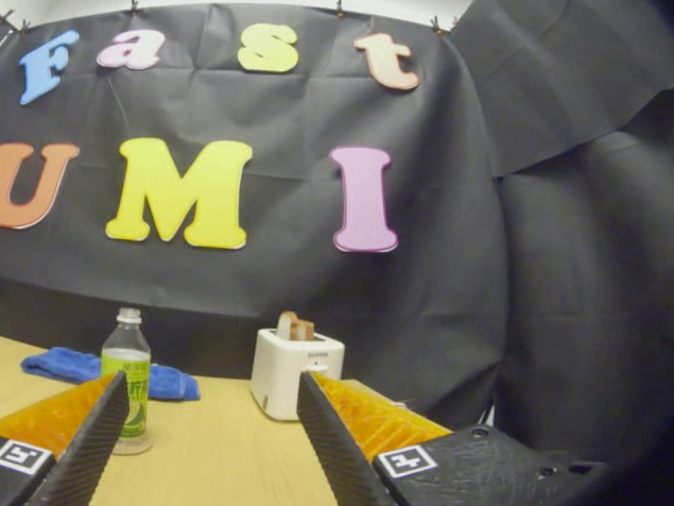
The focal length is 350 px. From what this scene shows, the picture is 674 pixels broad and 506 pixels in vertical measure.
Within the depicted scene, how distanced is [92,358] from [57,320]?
0.665 feet

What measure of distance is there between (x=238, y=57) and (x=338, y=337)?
1.024 metres

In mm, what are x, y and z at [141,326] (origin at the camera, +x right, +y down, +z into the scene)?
(-441, 208, 684)

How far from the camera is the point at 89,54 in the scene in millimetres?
806

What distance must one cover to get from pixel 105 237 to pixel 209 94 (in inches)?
22.88

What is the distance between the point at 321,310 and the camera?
2.598ft

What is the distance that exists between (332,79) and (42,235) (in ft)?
3.369

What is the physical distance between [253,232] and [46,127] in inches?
31.38

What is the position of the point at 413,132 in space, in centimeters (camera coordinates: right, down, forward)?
(24.4, -37.9, 92.4)

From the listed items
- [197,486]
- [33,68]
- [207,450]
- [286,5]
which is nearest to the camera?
[197,486]

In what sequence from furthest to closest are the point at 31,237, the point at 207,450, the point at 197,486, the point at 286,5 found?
the point at 286,5 > the point at 31,237 > the point at 207,450 > the point at 197,486

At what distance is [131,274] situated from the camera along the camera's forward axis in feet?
2.279

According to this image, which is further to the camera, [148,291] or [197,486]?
[148,291]

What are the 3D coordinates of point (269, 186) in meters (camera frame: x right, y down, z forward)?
(-0.165, -0.188, 0.822)

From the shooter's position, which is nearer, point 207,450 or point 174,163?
point 207,450

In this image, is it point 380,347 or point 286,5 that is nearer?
point 380,347

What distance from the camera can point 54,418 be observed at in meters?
0.073

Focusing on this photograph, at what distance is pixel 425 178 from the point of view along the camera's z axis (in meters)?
0.899

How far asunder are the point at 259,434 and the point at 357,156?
2.457ft

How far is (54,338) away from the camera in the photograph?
61.3cm

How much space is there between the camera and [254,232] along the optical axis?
0.790 metres

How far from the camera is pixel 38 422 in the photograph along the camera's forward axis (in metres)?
0.066

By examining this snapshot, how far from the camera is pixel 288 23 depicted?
3.383ft
